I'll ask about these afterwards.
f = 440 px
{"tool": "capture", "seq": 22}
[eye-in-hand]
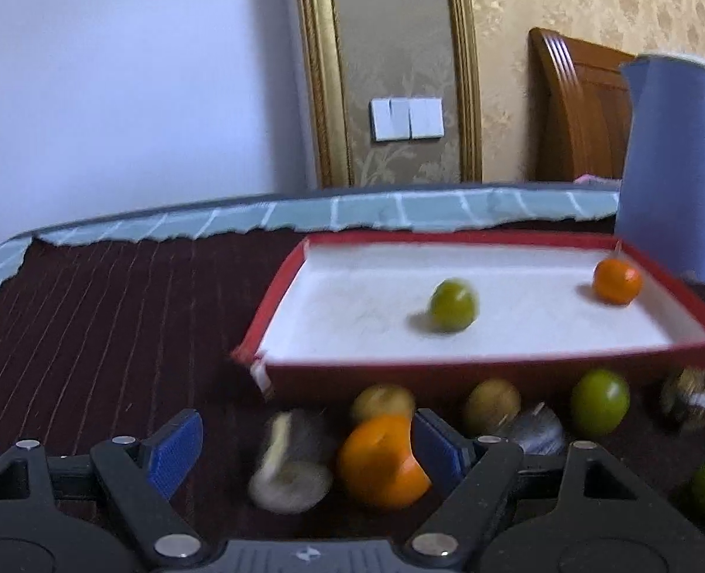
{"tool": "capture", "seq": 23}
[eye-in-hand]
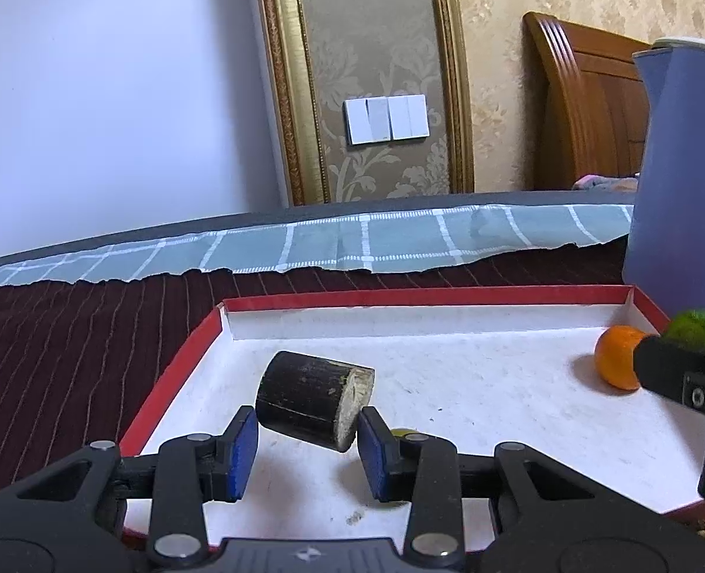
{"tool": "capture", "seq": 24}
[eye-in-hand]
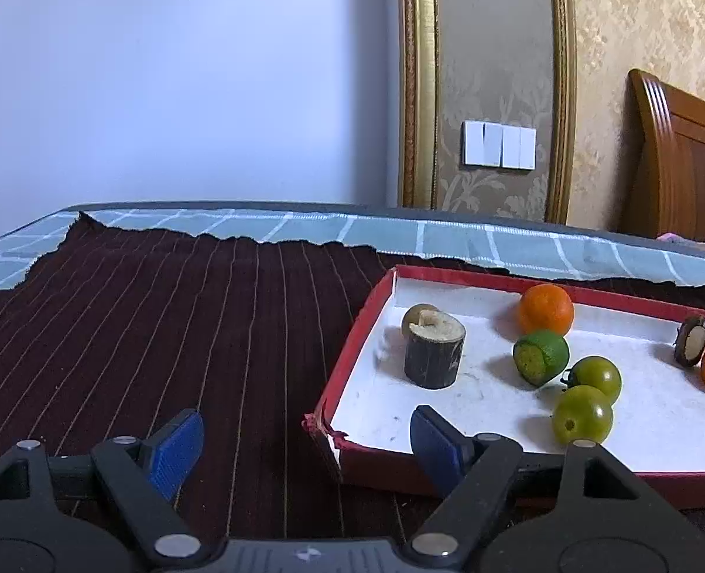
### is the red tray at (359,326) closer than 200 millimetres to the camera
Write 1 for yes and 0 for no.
0

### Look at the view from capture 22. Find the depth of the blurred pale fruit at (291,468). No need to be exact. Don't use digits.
one hundred seventy millimetres

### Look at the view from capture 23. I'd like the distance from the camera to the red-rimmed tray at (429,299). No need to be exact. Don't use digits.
three hundred two millimetres

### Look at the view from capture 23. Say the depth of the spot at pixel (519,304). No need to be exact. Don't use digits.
two hundred ninety-eight millimetres

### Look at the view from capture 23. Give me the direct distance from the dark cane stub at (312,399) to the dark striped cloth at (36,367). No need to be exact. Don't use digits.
three hundred twelve millimetres

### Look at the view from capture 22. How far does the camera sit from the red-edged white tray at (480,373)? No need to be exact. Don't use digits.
two hundred twenty-two millimetres

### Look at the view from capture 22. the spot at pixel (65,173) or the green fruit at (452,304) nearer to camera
the green fruit at (452,304)

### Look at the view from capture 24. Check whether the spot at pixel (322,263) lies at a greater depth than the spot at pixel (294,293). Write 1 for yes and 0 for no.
1

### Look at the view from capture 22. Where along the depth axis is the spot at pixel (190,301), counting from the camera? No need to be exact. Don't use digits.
three hundred sixty-eight millimetres

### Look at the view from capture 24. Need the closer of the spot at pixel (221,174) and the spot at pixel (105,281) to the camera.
the spot at pixel (105,281)

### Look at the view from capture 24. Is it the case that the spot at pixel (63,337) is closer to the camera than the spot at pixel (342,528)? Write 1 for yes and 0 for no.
0

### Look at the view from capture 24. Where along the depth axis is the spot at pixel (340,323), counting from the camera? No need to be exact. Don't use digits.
three hundred twenty millimetres

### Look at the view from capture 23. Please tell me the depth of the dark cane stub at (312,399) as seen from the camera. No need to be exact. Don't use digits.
one hundred thirty-nine millimetres

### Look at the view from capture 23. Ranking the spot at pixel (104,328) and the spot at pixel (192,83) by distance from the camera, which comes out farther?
the spot at pixel (192,83)

